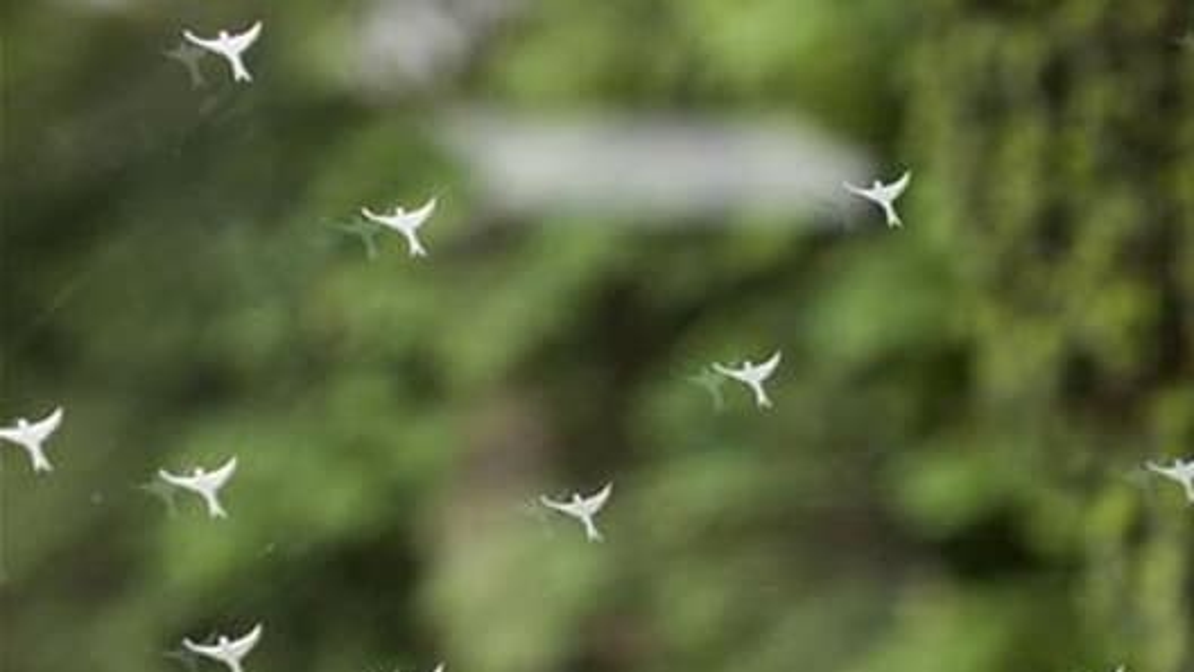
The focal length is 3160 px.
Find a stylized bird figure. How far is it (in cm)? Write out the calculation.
Location: (229, 48)
Opposite edges: (184, 35), (247, 48)
Size in pixels = √((247 - 184)² + (48 - 35)²) = 64 px
Actual size ≈ 3.2 cm
Distance = focal length · actual size / size in pixels = 3160 · 3.2 / 64 = 158.0 cm
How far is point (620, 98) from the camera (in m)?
2.04
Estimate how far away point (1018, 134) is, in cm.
169.6
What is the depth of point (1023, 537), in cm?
197.1
